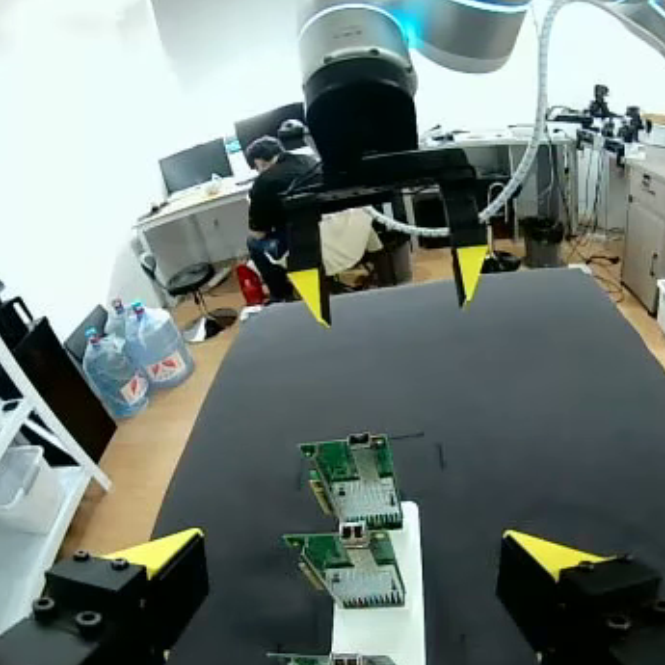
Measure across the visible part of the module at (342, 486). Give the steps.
Physical size ~ 6.4 cm
Endpoints: (315, 492), (393, 477)
Apparent size = sqrt((393 - 315)**2 + (492 - 477)**2) = 79 px
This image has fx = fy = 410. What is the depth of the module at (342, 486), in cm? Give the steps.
Depth = focal length * physical size / apparent size = 410 * 6.4 / 79 = 33.2 cm
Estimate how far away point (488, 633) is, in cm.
28.6
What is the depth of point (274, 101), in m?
2.454
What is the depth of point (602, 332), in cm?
53.0
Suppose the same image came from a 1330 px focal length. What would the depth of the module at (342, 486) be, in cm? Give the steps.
Depth = focal length * physical size / apparent size = 1330 * 6.4 / 79 = 107.7 cm
